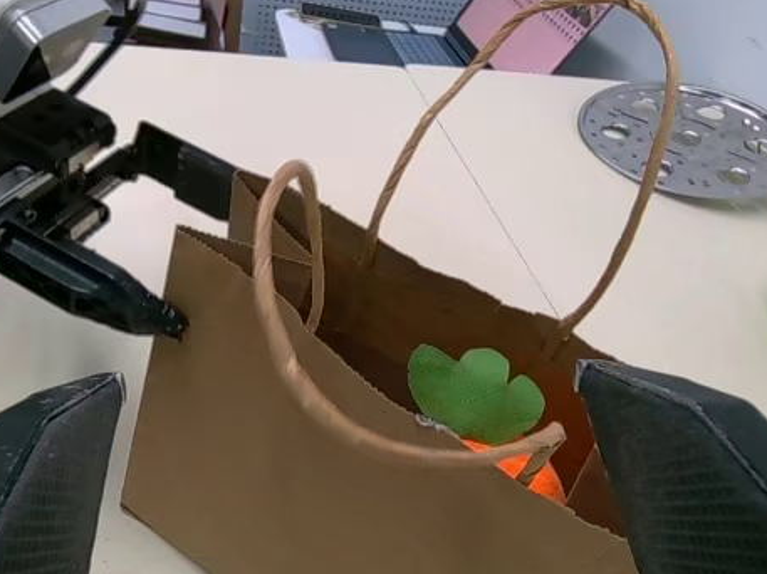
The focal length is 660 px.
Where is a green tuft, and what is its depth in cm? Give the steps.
Pixel: (477, 390)
Edge pixels: (410, 391), (542, 398)
Size in the image = sqrt((542 - 410)**2 + (398 - 391)**2) = 132 px
Physical size ~ 5.1 cm
Distance = focal length * physical size / size in the image = 660 * 5.1 / 132 = 25.5 cm
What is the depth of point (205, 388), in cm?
24.3
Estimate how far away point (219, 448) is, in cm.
25.6
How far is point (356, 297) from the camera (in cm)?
29.4
